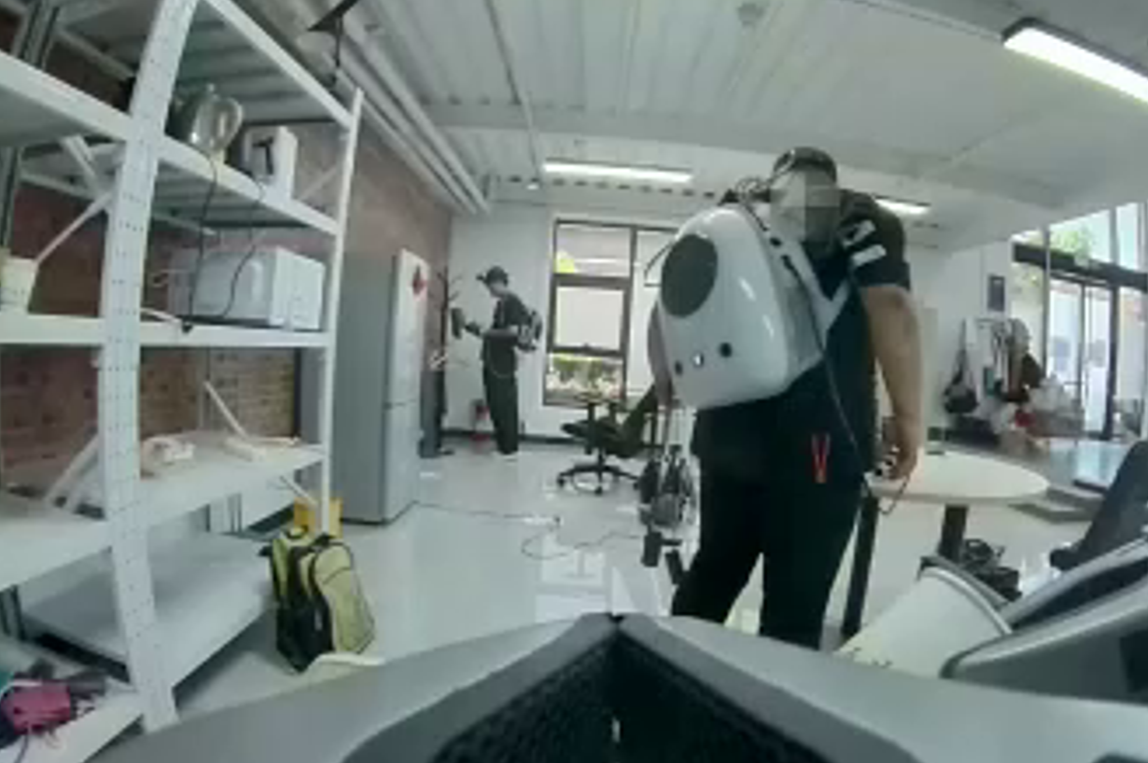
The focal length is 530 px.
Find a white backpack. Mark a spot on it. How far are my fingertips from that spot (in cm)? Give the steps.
Where the fingertips would meet: at (639, 608), depth ≈ 11.0 cm
White backpack: at (750, 295), depth ≈ 96.1 cm
Forward = object depth - fingertip depth = 96.1 - 11.0 = 85.1 cm
Right of the fingertips ≈ 26.9 cm
Down from the fingertips ≈ -18.6 cm
Total distance = √(forward² + right² + down²) = √(85.1² + 26.9² + (-18.6)²) = 91.2 cm
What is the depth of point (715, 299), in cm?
98.2
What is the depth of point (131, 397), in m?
0.909
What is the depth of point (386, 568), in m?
2.155
